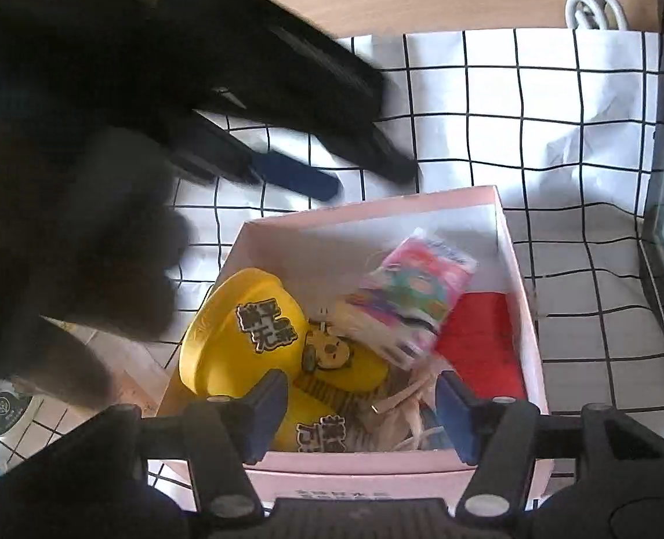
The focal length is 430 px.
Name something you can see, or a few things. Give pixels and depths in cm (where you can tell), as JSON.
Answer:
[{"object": "pink box", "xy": [383, 463], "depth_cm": 16.2}, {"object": "pink Kleenex tissue pack", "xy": [415, 288]}, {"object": "white cable", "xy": [592, 4]}]

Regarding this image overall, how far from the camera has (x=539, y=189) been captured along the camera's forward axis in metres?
0.294

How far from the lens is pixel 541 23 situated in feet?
0.817

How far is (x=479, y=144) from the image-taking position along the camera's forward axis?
1.018ft

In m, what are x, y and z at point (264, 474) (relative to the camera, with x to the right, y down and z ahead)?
(-0.032, 0.094, 0.182)

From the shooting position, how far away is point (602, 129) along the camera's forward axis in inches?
9.44

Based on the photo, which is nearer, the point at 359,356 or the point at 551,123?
the point at 359,356

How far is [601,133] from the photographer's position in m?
0.243

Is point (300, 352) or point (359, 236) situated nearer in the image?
point (300, 352)

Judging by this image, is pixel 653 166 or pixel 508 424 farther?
pixel 653 166

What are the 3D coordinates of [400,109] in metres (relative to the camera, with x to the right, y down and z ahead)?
(0.053, -0.127, 0.324)

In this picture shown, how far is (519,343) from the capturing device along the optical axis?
0.741 ft

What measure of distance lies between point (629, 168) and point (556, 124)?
64mm

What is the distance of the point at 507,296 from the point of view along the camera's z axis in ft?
0.904

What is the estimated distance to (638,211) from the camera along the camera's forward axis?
0.262 m

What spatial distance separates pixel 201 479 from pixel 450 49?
32.5 centimetres

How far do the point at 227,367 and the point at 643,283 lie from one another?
273 millimetres

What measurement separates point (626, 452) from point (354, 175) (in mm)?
303
